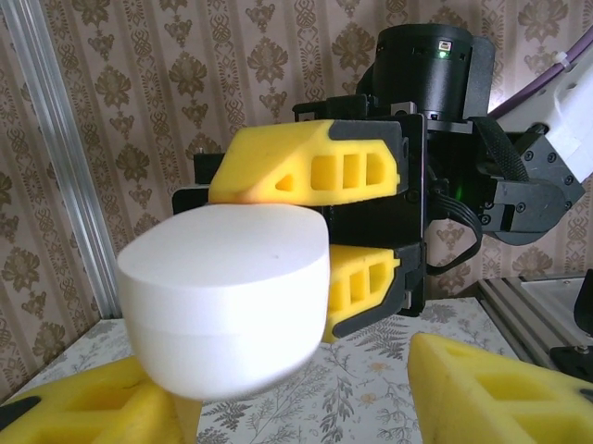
Q: Tell me the distance between the camera and the case at x=226, y=295. Answer in inches. Digits only.
A: 2.0
Q: Tell me the distance between the camera and the point at x=99, y=97. Answer in inches. Digits only.
A: 25.4
Q: Tell me the distance between the camera and the point at x=173, y=138. Answer in inches. Digits only.
A: 25.6
Q: Tell me the distance between the camera and the point at x=427, y=18. Answer in inches. Digits only.
A: 21.8
Q: Tell me the distance between the camera and the point at x=447, y=55. Answer in inches. Digits only.
A: 8.1
Q: Tell me the distance between the camera and the point at x=380, y=21. Answer in inches. Digits only.
A: 22.1
